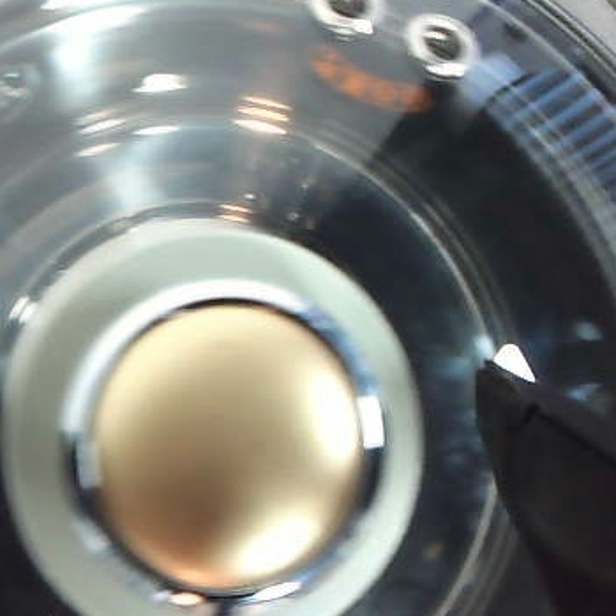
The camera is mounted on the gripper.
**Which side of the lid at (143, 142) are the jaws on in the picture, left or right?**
Right.

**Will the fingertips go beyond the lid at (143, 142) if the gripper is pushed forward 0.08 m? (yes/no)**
No.

